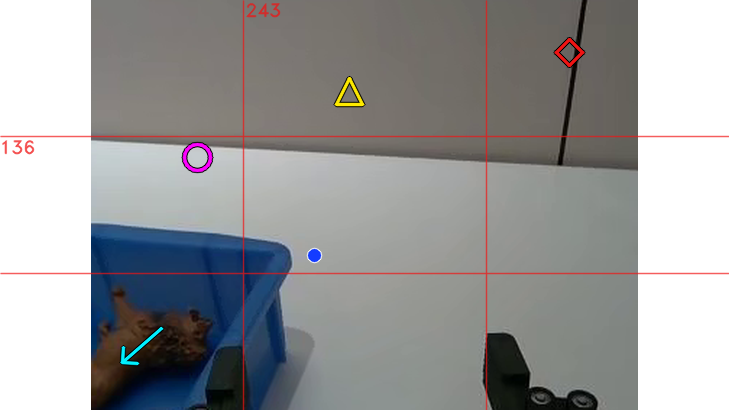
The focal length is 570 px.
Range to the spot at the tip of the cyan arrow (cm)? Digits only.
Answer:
31.0
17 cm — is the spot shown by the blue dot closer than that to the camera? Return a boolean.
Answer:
False
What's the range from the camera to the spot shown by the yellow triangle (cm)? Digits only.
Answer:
55.0
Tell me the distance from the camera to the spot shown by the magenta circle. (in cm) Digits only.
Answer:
57.7
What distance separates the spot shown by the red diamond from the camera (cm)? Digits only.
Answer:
49.5
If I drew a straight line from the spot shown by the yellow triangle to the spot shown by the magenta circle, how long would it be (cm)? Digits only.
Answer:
16.9
